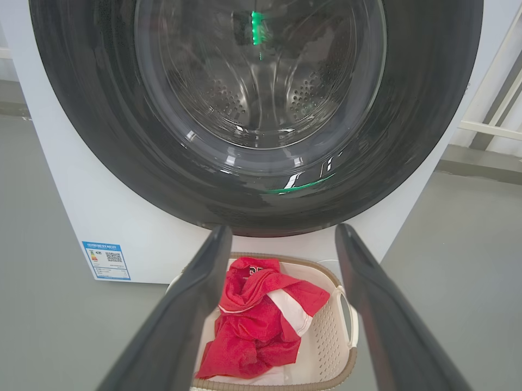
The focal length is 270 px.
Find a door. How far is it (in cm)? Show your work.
Pixel: (413, 135)
Endpoints: (69, 118), (452, 118)
Size in the image = 452 - 69 = 383 px
Actual size ≈ 47.7 cm
Distance from the camera = focal length * actual size / size in the image = 270 * 47.7 / 383 = 33.6 cm
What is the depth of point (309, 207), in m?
0.408
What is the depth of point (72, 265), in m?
0.586
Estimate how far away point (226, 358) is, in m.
0.400
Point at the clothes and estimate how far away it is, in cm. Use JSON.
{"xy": [261, 326], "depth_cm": 42.8}
